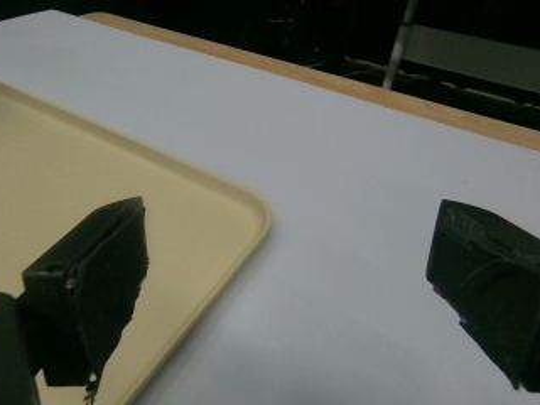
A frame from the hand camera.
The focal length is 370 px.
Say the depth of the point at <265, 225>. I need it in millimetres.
The point at <265, 225> lies at roughly 260 millimetres from the camera.
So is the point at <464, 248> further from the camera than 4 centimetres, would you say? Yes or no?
Yes.
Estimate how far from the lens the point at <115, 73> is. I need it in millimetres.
The camera sees the point at <115, 73> at a depth of 446 millimetres.
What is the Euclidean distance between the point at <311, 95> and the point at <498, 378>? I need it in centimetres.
The distance from the point at <311, 95> to the point at <498, 378> is 33.7 centimetres.
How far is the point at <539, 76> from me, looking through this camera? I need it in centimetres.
The range from the camera to the point at <539, 76> is 152.1 centimetres.
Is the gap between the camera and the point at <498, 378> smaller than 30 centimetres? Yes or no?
Yes.
